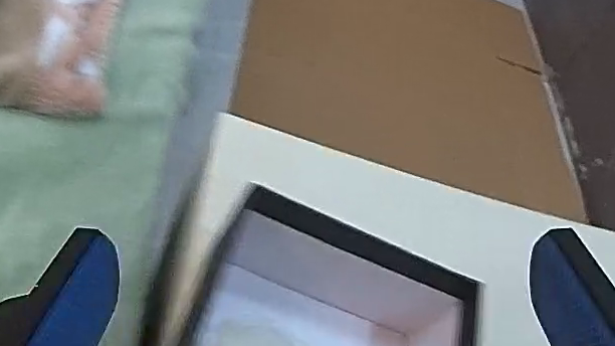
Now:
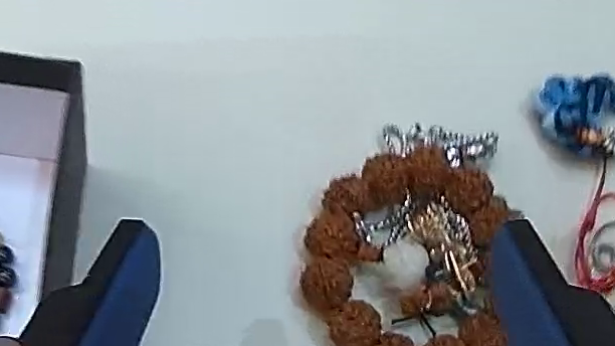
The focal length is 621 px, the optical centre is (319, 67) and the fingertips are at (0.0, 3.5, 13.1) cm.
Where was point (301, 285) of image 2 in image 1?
out of view
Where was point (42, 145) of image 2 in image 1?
[390, 318]
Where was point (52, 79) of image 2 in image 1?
[450, 289]
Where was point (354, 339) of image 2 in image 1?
out of view
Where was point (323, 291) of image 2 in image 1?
out of view
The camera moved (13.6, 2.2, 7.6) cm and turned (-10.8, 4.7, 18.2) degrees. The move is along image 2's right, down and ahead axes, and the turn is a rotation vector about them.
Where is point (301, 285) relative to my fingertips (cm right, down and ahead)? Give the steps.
In image 1: out of view, so can't triangulate
Depth ≈ 20.4 cm
Right of the camera ≈ -0.6 cm
Down from the camera ≈ 7.4 cm
Offset = (right, down, depth) − fingertips = (-0.6, 7.4, 20.4) − (0.0, 3.5, 13.1) = (-0.6, 3.9, 7.3) cm
Is that point where the fingertips would close? no
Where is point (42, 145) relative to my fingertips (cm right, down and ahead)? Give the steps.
In image 1: (390, 318)
Lens distortion: too large to triangulate
Depth ≈ 20.6 cm
Right of the camera ≈ -9.9 cm
Down from the camera ≈ 2.8 cm
Offset = (right, down, depth) − fingertips = (-9.9, 2.8, 20.6) − (0.0, 3.5, 13.1) = (-9.9, -0.7, 7.5) cm
Is that point where the fingertips would close? no
